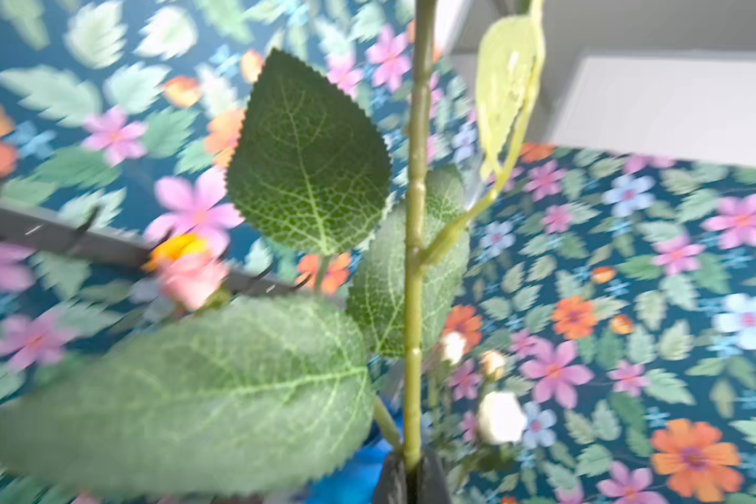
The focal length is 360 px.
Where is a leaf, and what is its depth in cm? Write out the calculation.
Pixel: (333, 214)
Endpoints: (242, 134), (388, 185)
Apparent size = √((388 − 242)² + (185 − 134)²) = 155 px
Real size ≈ 3.9 cm
Distance = focal length × real size ÷ apparent size = 360 × 3.9 ÷ 155 = 9.1 cm
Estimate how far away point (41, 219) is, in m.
0.42
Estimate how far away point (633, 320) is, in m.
0.71
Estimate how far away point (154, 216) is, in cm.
49.9
